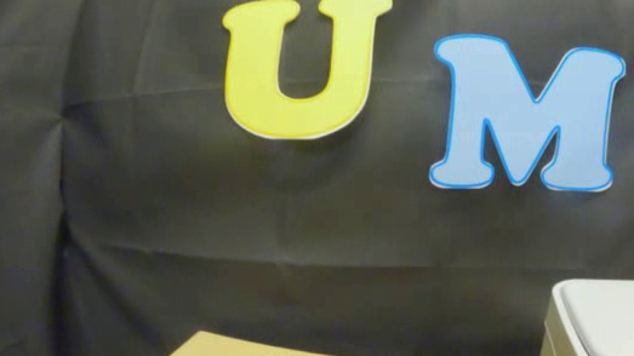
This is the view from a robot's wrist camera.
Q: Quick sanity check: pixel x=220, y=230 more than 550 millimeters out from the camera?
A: Yes
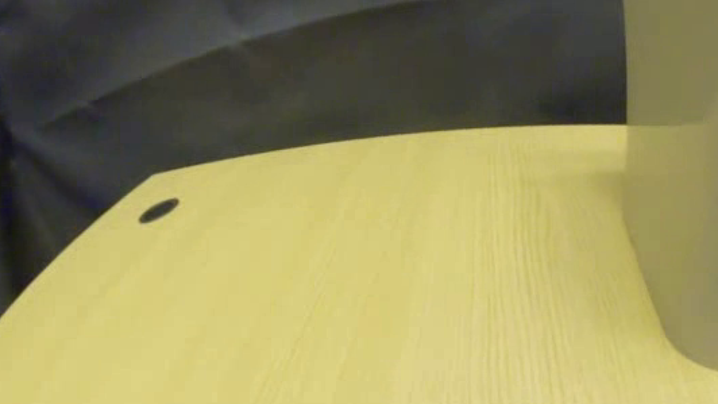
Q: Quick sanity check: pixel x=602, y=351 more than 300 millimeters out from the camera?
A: No
